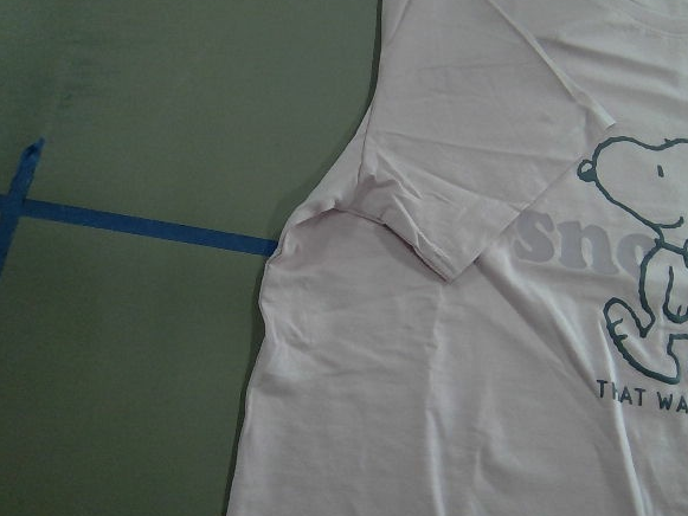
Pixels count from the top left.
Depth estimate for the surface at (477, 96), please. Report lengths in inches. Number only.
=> 14.5
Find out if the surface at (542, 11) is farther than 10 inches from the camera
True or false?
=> True.
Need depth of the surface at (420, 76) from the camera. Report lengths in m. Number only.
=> 0.366
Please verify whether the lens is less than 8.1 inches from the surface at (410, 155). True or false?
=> False.
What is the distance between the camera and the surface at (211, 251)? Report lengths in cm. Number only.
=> 31.1
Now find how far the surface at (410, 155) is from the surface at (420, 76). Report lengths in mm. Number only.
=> 60
